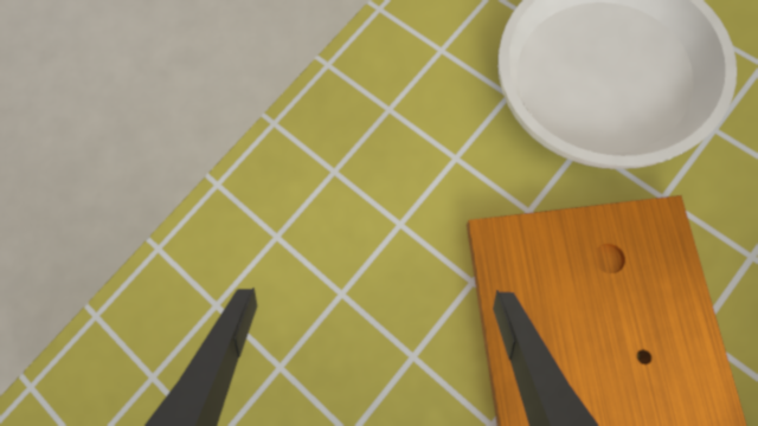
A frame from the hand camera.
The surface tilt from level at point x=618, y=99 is 0°.
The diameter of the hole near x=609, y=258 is 0.5 inches.
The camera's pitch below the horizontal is 75°.
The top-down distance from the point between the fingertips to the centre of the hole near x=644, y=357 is 4.4 inches.
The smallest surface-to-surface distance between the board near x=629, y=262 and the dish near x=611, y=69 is 0.6 inches.
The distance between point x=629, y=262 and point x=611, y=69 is 4.0 inches.
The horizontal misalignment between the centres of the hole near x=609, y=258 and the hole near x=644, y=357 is 1.7 inches.
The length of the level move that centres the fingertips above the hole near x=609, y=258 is 4.0 inches.
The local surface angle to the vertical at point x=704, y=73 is 41°.
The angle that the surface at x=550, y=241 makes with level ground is 0°.
